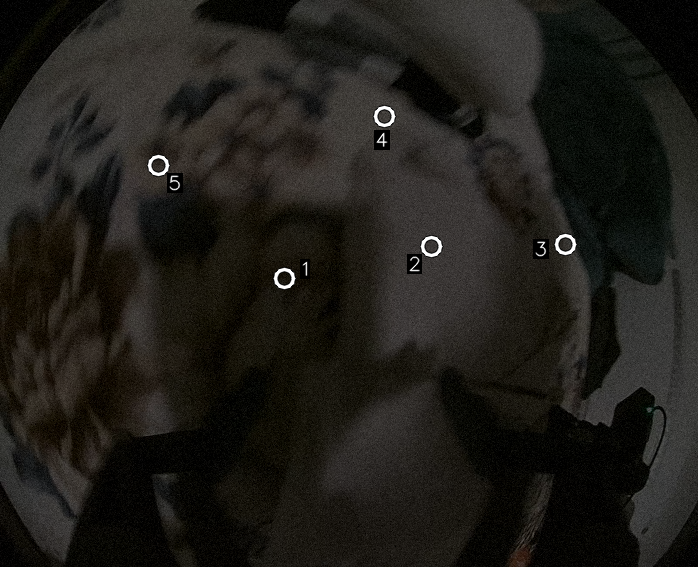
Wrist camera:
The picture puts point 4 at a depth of 6.3 in.
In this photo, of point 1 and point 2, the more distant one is point 2.
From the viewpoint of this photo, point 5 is 3.7 in away.
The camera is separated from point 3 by 12.5 in.
